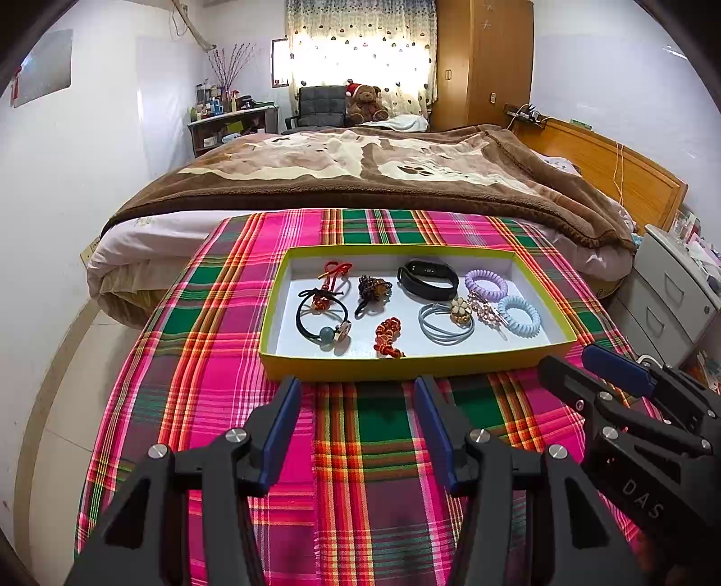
<question>Roughly how far is pixel (426,304) from pixel (148,207) in the actual scene? (Unit: centimeters) A rough figure will do.</question>
<answer>~69 cm</answer>
<question>Checking: how far is pixel (393,445) from my camera right now? (Unit: centimeters) A rough figure will do.</question>
<answer>~17 cm</answer>
<question>the depth at pixel (148,207)? (Unit: centimeters) A rough figure will do.</question>
<answer>~51 cm</answer>
<question>camera to pixel (312,150) distance pls
(Unit: centimeters) A rough figure will do.</question>
<answer>~101 cm</answer>
<question>Find out if pixel (491,132) is farther than 80 cm from the camera</question>
<answer>yes</answer>
<question>Where along the depth axis is pixel (200,107), counting from the camera? (Unit: centimeters) A rough figure will do.</question>
<answer>~165 cm</answer>
<question>depth of pixel (430,504)
(Unit: centimeters) A rough figure will do.</question>
<answer>~14 cm</answer>
